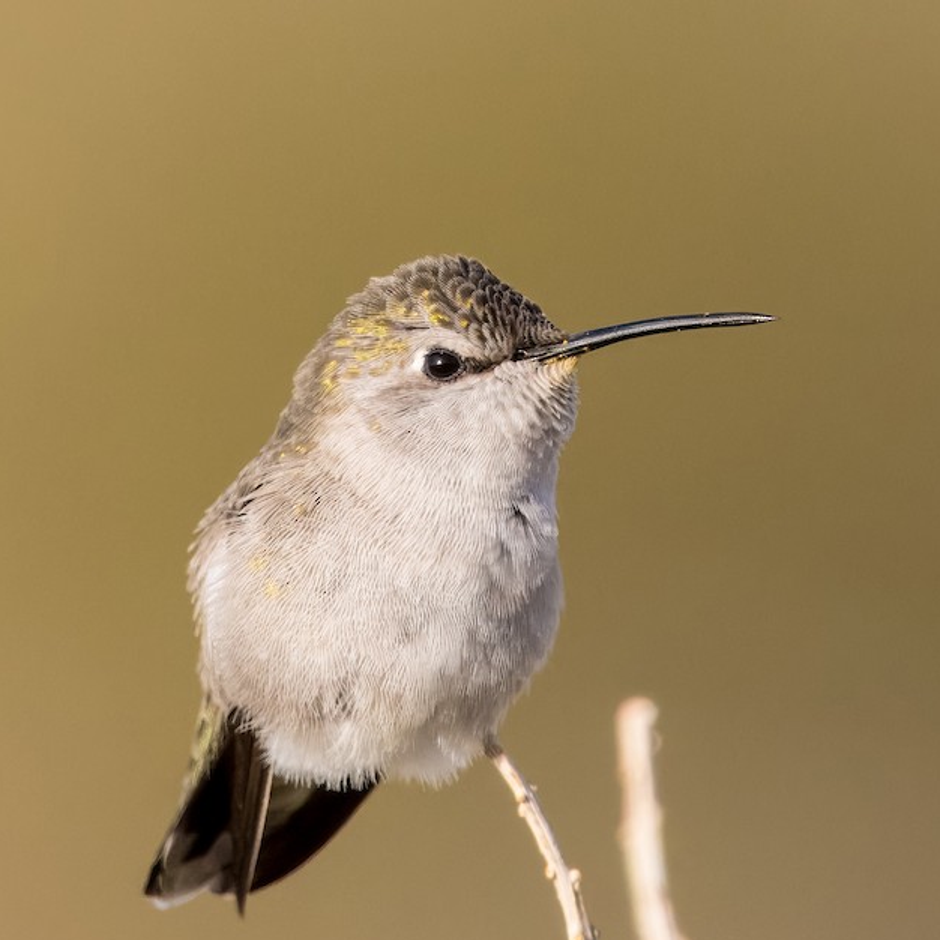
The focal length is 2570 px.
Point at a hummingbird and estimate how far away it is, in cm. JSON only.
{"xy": [379, 571], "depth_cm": 18.4}
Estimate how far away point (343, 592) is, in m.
0.18
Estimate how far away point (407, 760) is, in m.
0.19
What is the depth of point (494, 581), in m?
0.19
